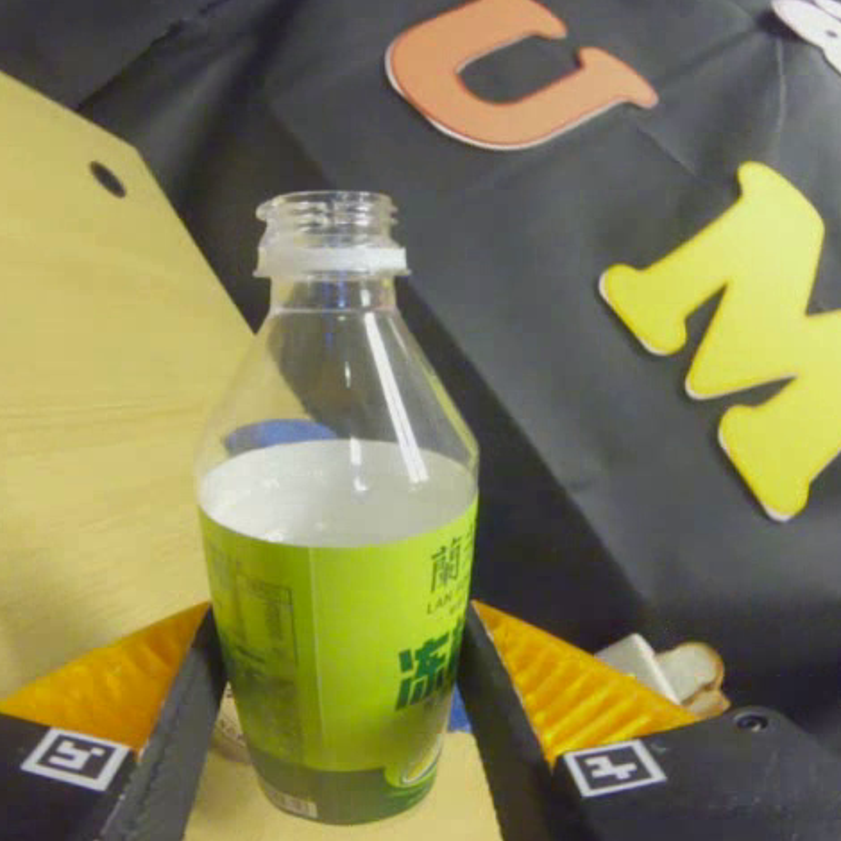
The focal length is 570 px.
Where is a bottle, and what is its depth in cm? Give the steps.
Position in the image: (339, 451)
Edge pixels: (199, 507), (475, 507)
Apparent span = 475 − 199 = 276 px
Physical span ≈ 5.4 cm
Depth = focal length × physical span / apparent span = 570 × 5.4 / 276 = 11.2 cm
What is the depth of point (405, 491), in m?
0.104
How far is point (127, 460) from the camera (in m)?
0.324
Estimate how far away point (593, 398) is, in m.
0.551
